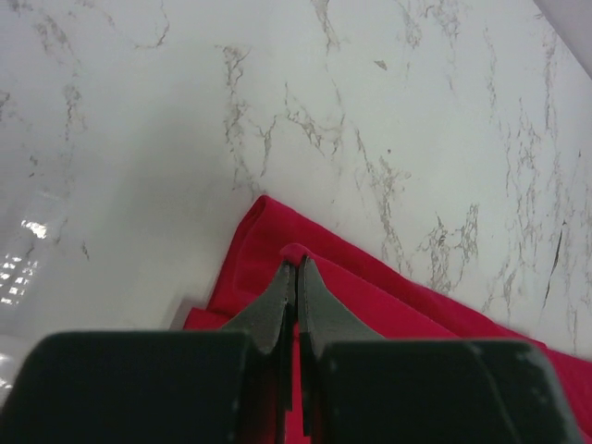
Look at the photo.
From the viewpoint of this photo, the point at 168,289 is 0.19 metres away.
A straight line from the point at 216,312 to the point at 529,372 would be 0.19 metres long.
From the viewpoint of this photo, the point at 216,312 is 0.20 metres away.
